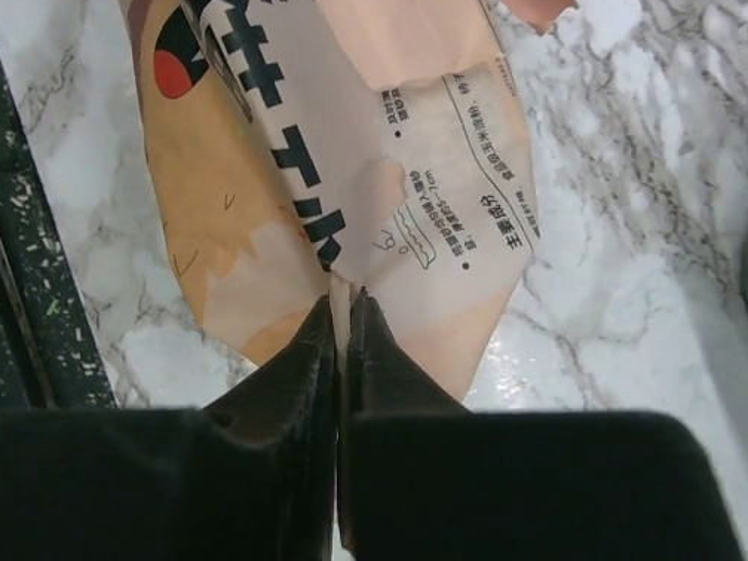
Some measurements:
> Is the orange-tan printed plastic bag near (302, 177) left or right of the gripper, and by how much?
left: 0.3 inches
